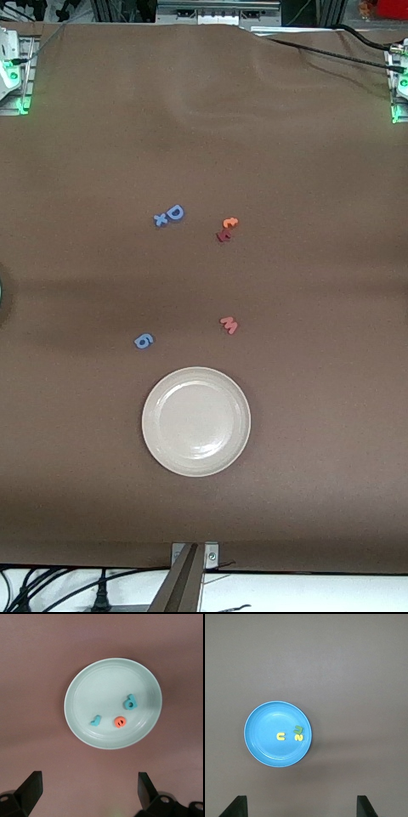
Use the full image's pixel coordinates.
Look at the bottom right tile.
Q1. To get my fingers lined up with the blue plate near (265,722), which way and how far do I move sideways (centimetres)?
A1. 13.7 cm left.

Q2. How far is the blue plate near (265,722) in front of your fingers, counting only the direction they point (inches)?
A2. 15.8 in.

